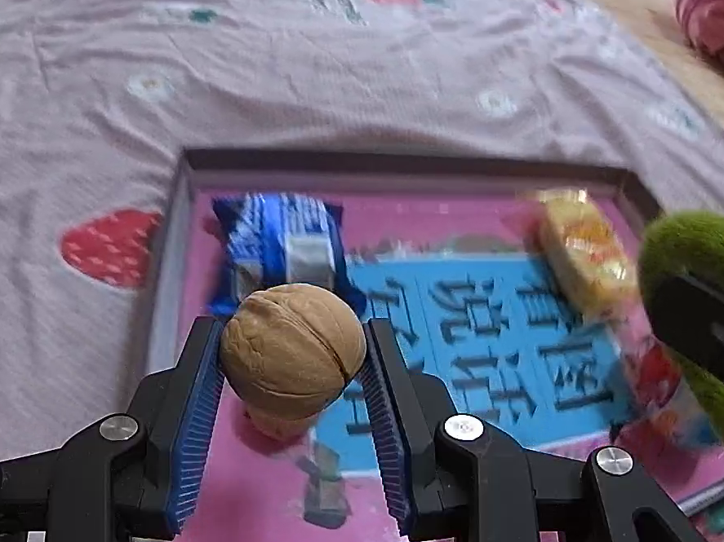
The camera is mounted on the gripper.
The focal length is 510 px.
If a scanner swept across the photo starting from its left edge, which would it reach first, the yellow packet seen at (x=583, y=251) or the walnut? the walnut
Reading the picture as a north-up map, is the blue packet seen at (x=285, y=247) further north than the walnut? yes
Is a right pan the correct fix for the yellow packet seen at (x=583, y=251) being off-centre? yes
